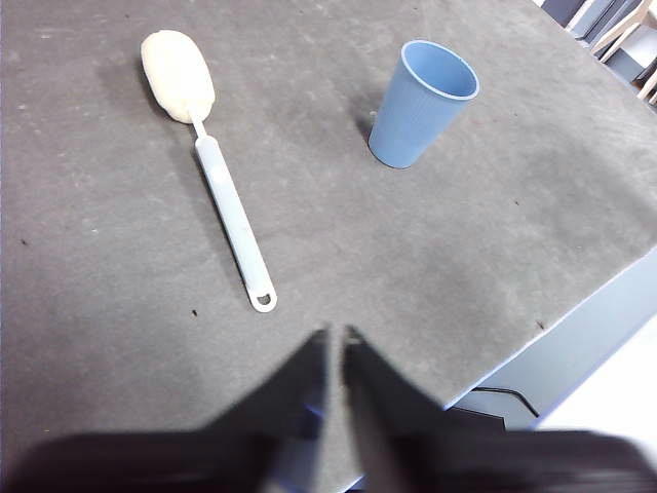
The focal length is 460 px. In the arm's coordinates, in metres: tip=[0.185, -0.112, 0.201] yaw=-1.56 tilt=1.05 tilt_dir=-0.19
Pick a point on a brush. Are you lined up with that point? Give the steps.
Brush: at (231, 216)
Spot straight below the gripper: (232, 484)
Offset right in the picture ≈ -0.029 m
Offset up in the picture ≈ 0.190 m
Picture right, in the arm's axes = (cos(yaw), sin(yaw)) = (cos(-1.56), sin(-1.56)) = (0.011, -1.000)
Picture up, in the arm's axes = (-sin(yaw), cos(yaw)) = (1.000, 0.011)
Move = offset right × picture right + offset up × picture up = -0.029 × (0.011, -1.000) + 0.190 × (1.000, 0.011) = (0.190, 0.031) m
New position = tip + move = (0.185, -0.112) + (0.190, 0.031) = (0.375, -0.081) m
Length of the move = √(0.190² + 0.031²) = 0.193 m
Lined up (within 0.02 m)? 0.193 ≥ 0.02, so no
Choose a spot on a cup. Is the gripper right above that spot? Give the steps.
Cup: at (421, 103)
Spot straight below the gripper: (232, 484)
Offset right in the picture ≈ 0.120 m
Offset up in the picture ≈ 0.309 m
Picture right, in the arm's axes = (cos(yaw), sin(yaw)) = (cos(-1.56), sin(-1.56)) = (0.011, -1.000)
Picture up, in the arm's axes = (-sin(yaw), cos(yaw)) = (1.000, 0.011)
Move = offset right × picture right + offset up × picture up = 0.120 × (0.011, -1.000) + 0.309 × (1.000, 0.011) = (0.310, -0.117) m
New position = tip + move = (0.185, -0.112) + (0.310, -0.117) = (0.495, -0.229) m
Length of the move = √(0.310² + (-0.117)²) = 0.331 m
Lined up (within 0.02 m)? 0.331 ≥ 0.02, so no
